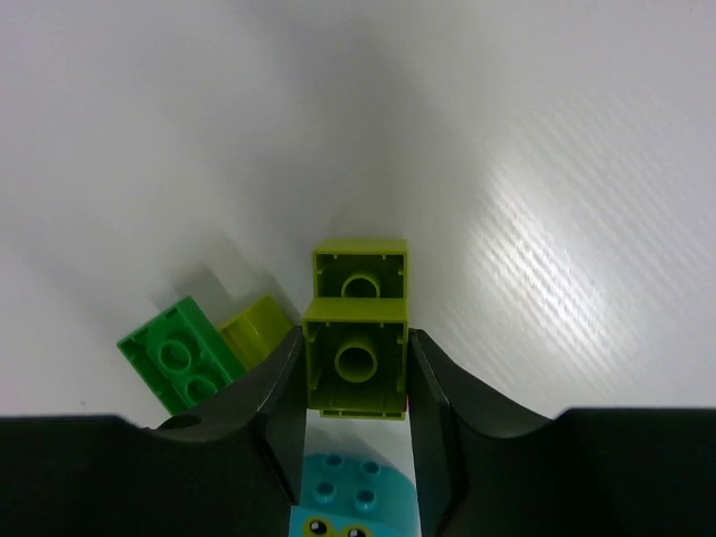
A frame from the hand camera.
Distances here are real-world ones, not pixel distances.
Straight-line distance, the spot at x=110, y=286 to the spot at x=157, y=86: 8.5 cm.
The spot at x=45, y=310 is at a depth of 19.4 cm.
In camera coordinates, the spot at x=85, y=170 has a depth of 17.3 cm.
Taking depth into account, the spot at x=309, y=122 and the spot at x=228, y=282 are 7.1 cm apart.
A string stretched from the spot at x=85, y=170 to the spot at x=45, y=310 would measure 6.9 cm.
